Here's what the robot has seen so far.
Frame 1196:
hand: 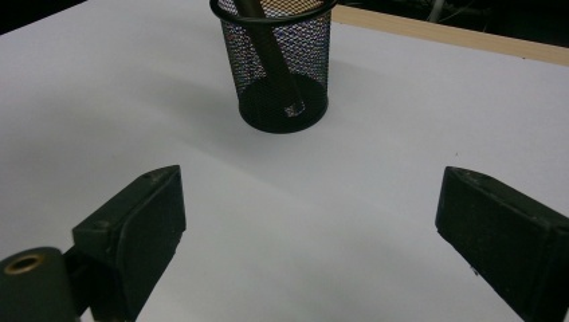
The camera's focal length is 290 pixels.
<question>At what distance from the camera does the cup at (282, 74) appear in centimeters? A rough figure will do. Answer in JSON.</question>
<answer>{"value_cm": 20}</answer>
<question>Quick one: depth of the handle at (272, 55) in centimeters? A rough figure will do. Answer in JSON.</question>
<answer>{"value_cm": 19}</answer>
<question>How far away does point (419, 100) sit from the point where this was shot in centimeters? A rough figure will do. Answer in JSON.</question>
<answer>{"value_cm": 27}</answer>
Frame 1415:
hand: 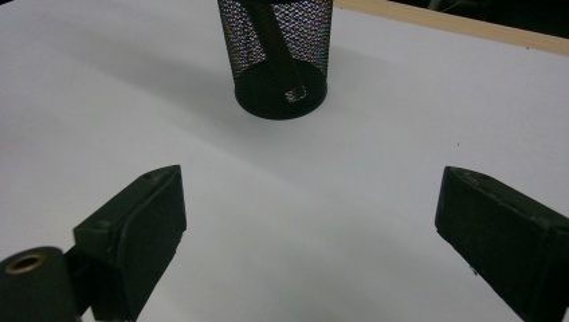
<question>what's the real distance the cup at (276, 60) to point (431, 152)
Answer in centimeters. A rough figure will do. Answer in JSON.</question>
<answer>{"value_cm": 13}</answer>
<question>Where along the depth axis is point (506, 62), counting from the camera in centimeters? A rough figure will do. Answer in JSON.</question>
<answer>{"value_cm": 28}</answer>
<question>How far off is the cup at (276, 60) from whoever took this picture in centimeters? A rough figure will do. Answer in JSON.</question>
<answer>{"value_cm": 20}</answer>
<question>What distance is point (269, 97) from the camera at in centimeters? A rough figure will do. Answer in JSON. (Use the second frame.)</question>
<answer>{"value_cm": 23}</answer>
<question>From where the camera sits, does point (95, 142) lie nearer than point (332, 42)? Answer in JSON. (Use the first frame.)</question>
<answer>{"value": true}</answer>
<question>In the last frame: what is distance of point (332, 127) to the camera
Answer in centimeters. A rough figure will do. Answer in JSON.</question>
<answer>{"value_cm": 23}</answer>
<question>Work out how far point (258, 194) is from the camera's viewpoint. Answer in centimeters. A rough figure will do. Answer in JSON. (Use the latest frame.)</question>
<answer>{"value_cm": 20}</answer>
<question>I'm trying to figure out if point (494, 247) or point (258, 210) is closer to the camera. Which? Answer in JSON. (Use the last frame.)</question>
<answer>{"value": "point (494, 247)"}</answer>
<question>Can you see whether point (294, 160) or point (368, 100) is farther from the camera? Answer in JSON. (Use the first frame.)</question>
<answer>{"value": "point (368, 100)"}</answer>
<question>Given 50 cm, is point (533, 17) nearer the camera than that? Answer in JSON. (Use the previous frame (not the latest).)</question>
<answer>{"value": false}</answer>
